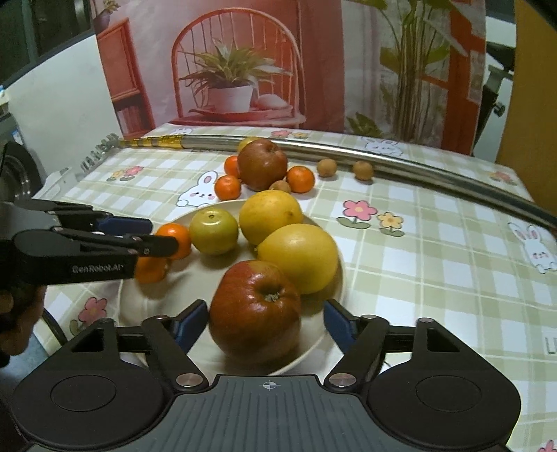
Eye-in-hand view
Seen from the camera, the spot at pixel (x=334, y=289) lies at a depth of 20.6 cm.
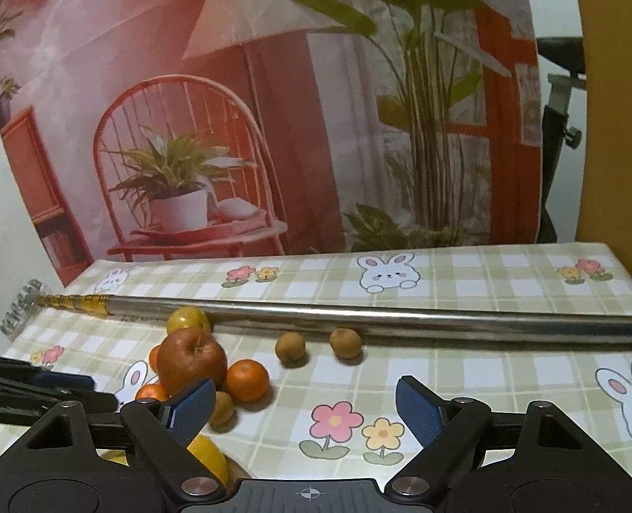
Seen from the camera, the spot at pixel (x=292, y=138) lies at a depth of 64.2 cm.
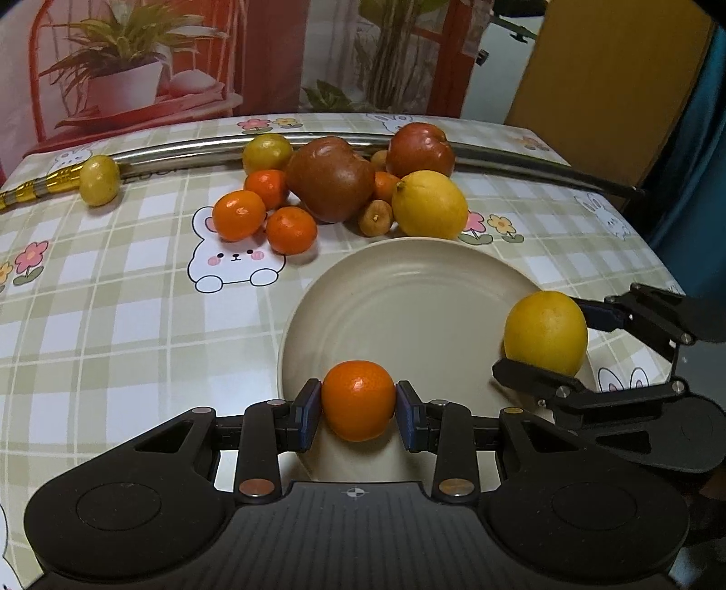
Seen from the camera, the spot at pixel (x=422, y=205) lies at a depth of 22.7 cm.
